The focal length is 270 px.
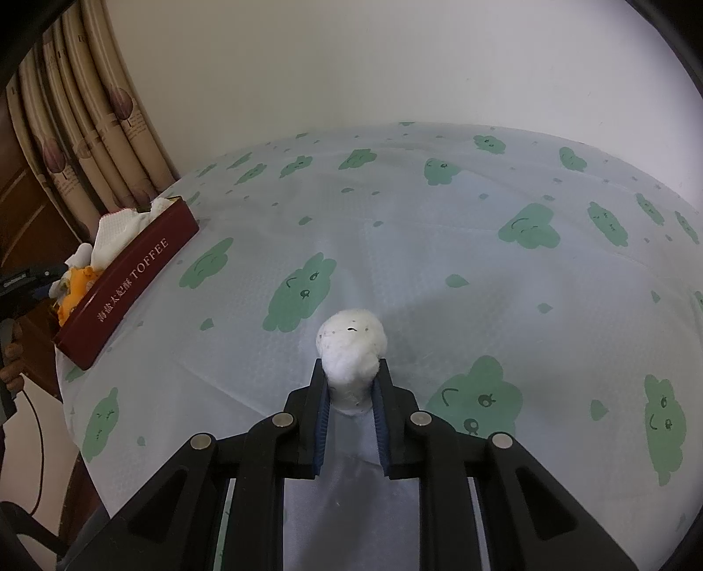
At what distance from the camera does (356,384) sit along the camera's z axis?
0.345 feet

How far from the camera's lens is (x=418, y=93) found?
338mm

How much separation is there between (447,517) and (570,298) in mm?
152

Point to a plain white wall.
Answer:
(396, 57)

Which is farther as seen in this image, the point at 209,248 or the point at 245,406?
the point at 209,248

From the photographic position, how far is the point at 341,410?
0.11 metres

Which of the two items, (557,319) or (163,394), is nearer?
(557,319)

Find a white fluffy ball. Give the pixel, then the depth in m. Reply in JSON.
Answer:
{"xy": [352, 352], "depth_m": 0.105}

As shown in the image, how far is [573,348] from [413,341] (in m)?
0.09

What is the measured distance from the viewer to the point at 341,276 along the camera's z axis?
18.2 cm

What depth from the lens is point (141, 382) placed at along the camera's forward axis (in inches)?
6.10

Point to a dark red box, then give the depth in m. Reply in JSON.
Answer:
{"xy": [132, 281], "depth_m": 0.226}

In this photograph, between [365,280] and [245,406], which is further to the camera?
[365,280]

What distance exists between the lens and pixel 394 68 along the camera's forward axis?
31.7cm

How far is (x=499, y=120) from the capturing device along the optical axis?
1.022 feet

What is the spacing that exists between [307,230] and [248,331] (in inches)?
4.16

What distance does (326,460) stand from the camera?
4.20 inches

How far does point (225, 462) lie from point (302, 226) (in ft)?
0.68

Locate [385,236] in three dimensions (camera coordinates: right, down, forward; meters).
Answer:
(0.027, -0.047, 0.200)

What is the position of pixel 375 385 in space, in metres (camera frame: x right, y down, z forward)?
(0.010, 0.034, 0.103)
